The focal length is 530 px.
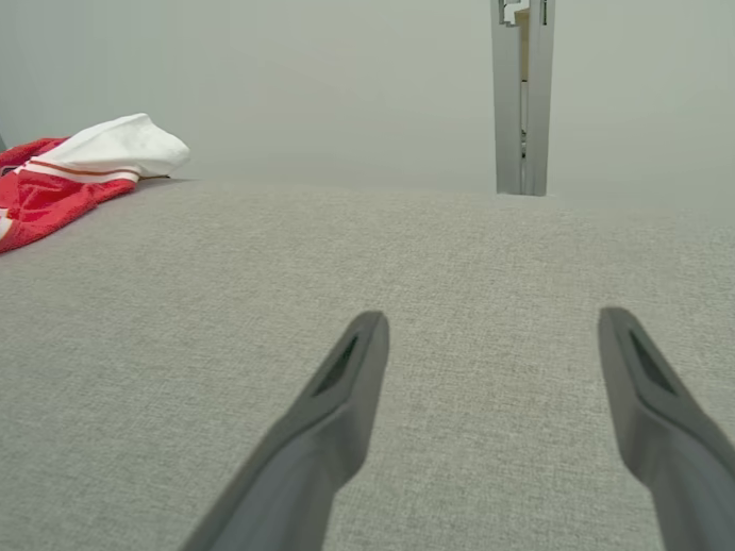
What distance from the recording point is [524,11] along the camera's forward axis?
62.8 cm

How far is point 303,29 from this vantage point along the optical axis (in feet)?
2.511

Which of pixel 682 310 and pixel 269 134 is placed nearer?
pixel 682 310

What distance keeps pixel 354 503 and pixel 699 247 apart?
0.917 feet

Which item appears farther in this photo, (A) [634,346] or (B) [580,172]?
(B) [580,172]

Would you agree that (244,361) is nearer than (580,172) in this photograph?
Yes

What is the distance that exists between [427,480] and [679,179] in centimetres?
62.0

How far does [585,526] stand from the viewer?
0.184m

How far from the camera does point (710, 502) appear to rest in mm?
60

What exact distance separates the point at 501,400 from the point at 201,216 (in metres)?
0.328

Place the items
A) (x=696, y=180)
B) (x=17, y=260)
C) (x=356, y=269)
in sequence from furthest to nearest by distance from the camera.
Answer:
(x=696, y=180)
(x=17, y=260)
(x=356, y=269)

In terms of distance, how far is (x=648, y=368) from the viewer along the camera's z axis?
0.083m

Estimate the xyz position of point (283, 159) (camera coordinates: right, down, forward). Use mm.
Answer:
(-133, -190, 900)

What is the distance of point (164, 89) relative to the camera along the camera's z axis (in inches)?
36.47

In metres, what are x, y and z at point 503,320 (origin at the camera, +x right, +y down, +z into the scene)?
(0.075, 0.025, 0.284)

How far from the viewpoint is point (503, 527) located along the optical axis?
19.1 cm

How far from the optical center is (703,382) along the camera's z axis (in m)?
0.225

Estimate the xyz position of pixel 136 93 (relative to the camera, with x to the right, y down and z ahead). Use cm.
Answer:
(-37.8, -30.3, 95.6)

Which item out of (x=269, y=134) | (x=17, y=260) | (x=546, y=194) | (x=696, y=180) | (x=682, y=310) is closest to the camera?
(x=682, y=310)

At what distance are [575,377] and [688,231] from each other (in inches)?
7.48

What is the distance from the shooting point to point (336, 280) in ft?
1.142

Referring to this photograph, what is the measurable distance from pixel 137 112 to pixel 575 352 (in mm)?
927

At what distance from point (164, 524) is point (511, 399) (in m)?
0.153
